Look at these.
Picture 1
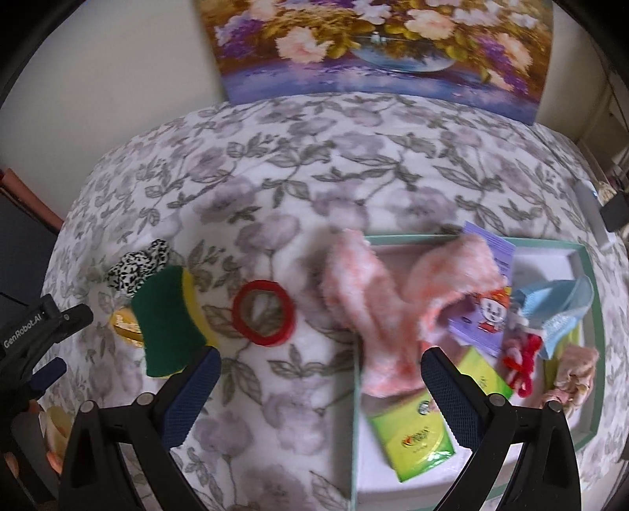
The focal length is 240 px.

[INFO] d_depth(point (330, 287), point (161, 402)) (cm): 11
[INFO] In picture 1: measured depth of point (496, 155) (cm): 24
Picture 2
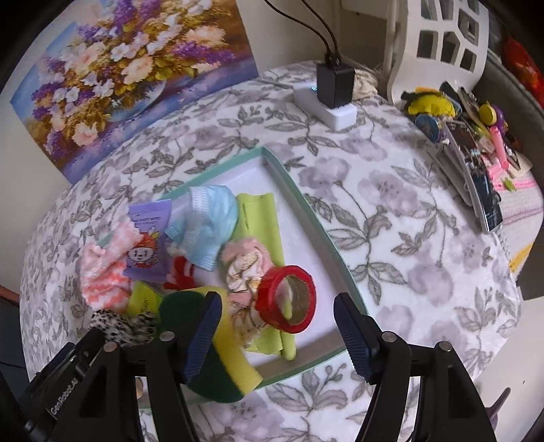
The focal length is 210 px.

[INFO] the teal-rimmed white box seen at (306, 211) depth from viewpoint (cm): 20
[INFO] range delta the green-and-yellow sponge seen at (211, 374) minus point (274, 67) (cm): -27
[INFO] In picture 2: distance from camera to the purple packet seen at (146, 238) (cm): 21
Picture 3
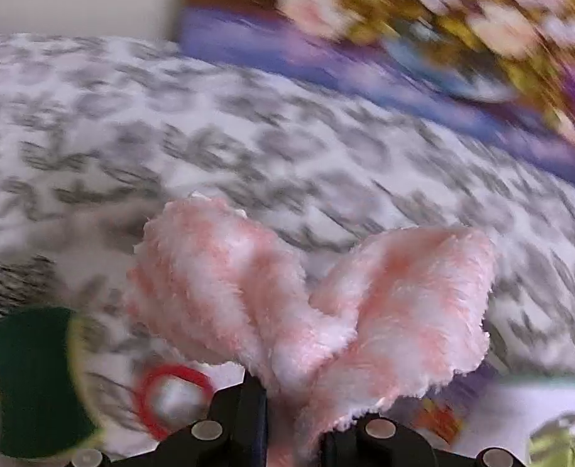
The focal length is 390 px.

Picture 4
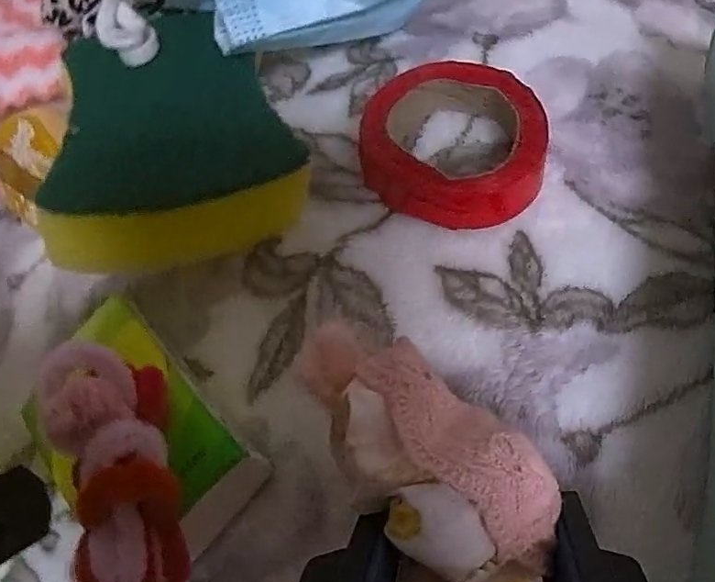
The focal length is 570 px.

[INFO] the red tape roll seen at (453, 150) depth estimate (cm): 17
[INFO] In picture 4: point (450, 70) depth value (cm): 17
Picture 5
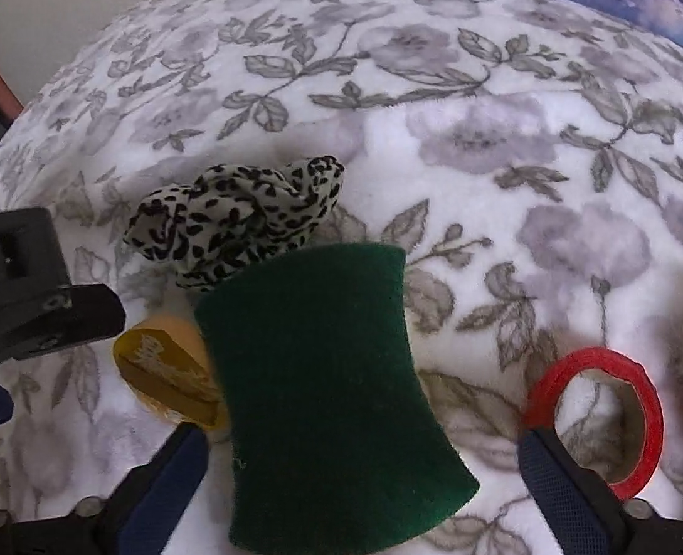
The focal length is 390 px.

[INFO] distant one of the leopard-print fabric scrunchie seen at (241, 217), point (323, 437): leopard-print fabric scrunchie seen at (241, 217)
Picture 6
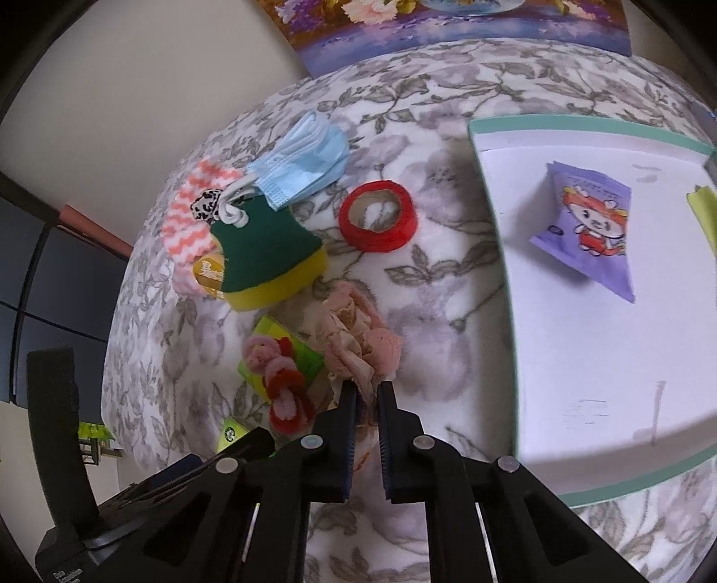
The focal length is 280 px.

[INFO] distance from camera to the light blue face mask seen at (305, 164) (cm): 18
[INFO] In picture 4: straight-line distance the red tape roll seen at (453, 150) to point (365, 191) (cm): 3
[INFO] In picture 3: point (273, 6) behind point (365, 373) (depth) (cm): 29
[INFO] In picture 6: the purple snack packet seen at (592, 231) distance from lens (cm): 9
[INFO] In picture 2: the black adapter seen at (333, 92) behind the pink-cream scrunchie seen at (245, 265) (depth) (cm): 6
